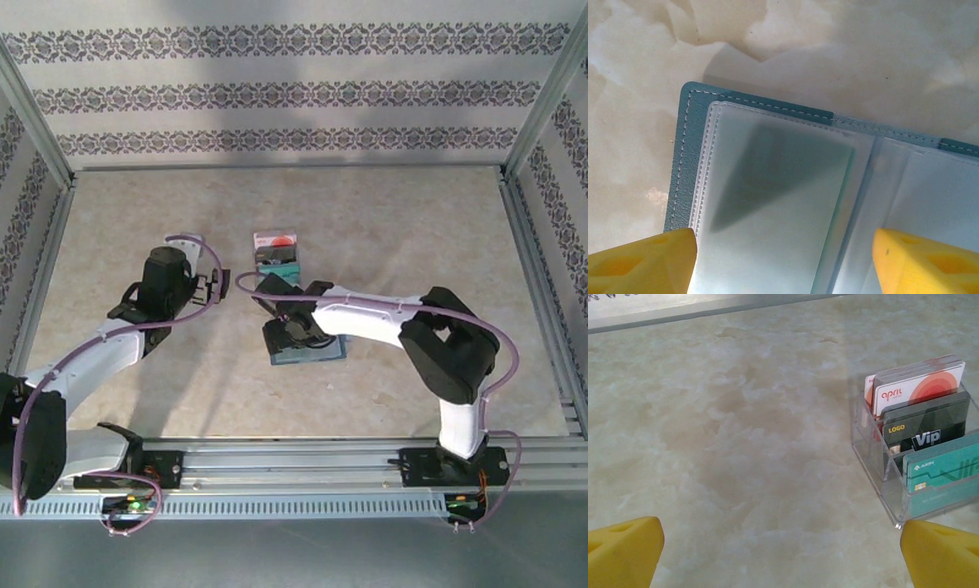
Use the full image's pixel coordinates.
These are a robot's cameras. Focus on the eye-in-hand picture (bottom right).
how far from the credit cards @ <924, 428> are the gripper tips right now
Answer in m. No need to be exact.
0.18 m.

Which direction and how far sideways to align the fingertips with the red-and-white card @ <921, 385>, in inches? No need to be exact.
Right 5 in.

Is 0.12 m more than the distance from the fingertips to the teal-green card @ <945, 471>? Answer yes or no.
No.

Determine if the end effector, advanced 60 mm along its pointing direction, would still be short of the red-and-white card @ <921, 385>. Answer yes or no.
Yes.

